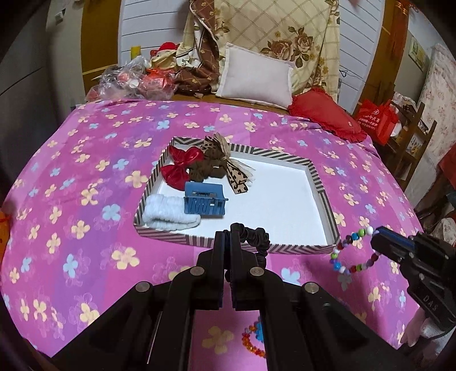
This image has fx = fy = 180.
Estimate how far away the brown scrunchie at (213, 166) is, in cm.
34.2
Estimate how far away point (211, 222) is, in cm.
27.9
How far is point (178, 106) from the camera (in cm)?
57.1
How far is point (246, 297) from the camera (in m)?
0.066
